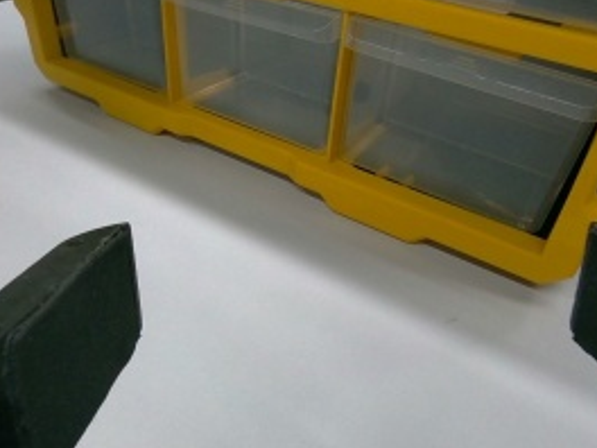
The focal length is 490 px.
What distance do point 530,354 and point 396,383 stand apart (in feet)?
0.205

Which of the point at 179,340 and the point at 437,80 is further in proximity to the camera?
the point at 437,80

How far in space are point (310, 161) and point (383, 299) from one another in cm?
9.2

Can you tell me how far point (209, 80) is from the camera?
0.307 meters

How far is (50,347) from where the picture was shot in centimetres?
6.6

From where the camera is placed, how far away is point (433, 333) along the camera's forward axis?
213 millimetres

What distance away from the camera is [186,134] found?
1.054 feet

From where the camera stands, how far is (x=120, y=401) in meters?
0.179

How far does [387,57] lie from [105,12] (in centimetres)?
21.5

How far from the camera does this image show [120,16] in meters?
0.325

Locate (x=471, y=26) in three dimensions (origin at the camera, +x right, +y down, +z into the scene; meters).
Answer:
(0.071, -0.081, 0.198)

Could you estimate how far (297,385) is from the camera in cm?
18.9

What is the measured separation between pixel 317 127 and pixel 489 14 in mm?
111

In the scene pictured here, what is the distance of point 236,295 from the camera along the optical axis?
0.733 feet

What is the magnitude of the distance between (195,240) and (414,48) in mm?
140

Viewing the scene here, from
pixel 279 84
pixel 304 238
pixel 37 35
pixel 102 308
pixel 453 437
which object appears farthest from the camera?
pixel 37 35

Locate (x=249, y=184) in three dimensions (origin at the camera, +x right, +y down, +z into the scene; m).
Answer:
(-0.029, -0.024, 0.296)

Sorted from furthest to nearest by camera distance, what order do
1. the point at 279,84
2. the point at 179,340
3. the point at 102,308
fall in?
the point at 279,84, the point at 179,340, the point at 102,308

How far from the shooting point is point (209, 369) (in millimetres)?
192

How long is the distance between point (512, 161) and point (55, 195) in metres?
0.239

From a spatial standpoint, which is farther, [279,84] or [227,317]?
[279,84]

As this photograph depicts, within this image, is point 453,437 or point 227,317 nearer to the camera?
point 453,437

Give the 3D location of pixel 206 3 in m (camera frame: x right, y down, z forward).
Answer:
(-0.049, -0.119, 0.263)
